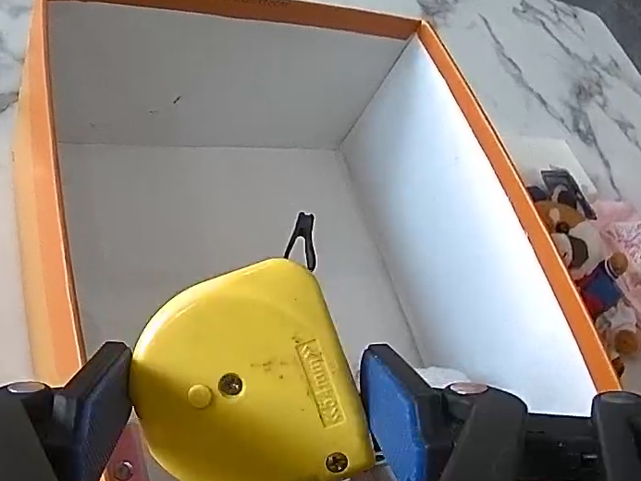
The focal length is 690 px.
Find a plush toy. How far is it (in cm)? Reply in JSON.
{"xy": [602, 270], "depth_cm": 40.6}
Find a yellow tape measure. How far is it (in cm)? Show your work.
Pixel: (251, 381)
Opposite edges: (141, 427), (345, 355)
Span in pixels = sqrt((345 - 141)^2 + (427 - 355)^2) = 216 px
Actual span ≈ 4.4 cm
Distance = focal length * actual span / span in pixels = 690 * 4.4 / 216 = 14.1 cm
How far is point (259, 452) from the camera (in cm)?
13.1
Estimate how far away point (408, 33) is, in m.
0.38
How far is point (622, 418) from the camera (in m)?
0.08
